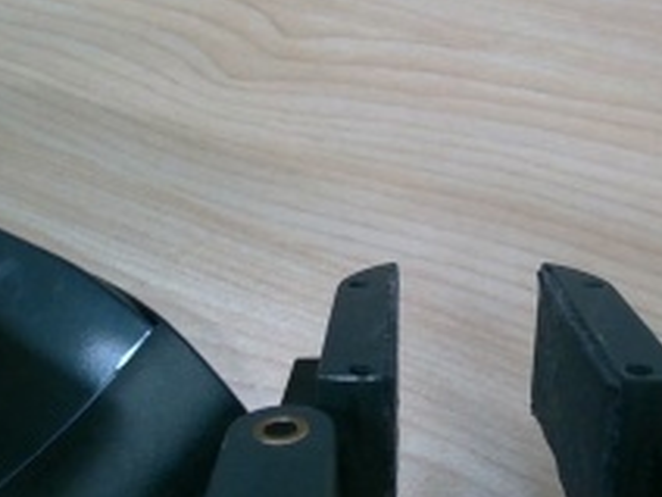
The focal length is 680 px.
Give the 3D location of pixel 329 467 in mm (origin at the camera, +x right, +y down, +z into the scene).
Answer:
(0, 21, 64)

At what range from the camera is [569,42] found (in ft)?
0.649

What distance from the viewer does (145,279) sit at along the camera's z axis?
17.0cm

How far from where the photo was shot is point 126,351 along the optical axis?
13.7 cm

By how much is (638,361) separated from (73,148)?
184 mm

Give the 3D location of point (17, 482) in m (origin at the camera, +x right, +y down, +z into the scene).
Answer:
(-0.055, 0.041, 0.124)

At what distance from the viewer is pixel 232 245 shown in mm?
171

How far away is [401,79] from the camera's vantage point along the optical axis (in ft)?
0.661

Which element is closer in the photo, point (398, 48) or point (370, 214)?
point (370, 214)

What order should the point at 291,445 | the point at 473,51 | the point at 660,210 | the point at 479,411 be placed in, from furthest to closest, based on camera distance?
the point at 473,51, the point at 660,210, the point at 479,411, the point at 291,445

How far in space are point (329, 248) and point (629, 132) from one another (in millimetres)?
82

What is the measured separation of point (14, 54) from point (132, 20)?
4.2 cm

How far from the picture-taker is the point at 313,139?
191 millimetres

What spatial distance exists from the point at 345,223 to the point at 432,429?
5.9 centimetres

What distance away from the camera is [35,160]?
210 millimetres

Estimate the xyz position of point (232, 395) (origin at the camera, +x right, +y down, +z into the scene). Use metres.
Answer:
(-0.018, 0.028, 0.132)

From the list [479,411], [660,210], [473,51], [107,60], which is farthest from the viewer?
[107,60]

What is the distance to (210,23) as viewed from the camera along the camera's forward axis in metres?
0.243

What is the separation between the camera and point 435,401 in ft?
0.431

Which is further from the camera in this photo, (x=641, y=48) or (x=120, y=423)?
(x=641, y=48)

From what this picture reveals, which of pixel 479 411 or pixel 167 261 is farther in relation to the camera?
pixel 167 261

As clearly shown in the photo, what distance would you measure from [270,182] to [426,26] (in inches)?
3.08

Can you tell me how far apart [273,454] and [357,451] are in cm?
1.3
